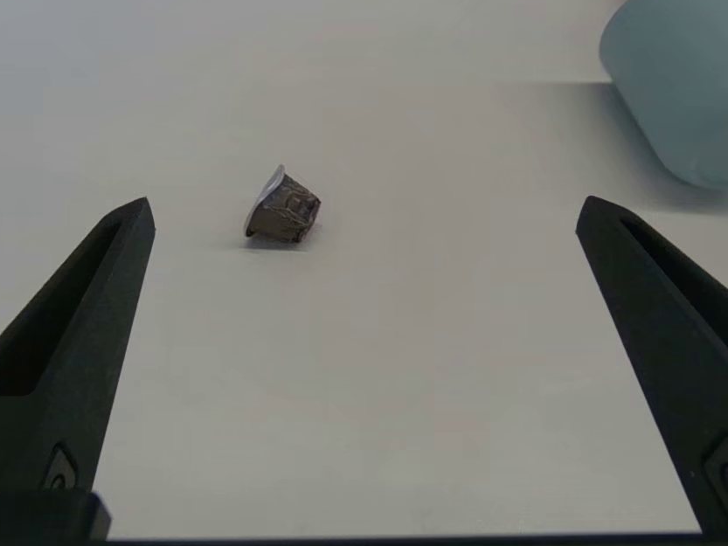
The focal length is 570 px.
> What's the depth of the capsule in this frame, in centimeters?
25.2 centimetres
> how wide would u say the capsule is
Measure in centimeters.
2.8 centimetres
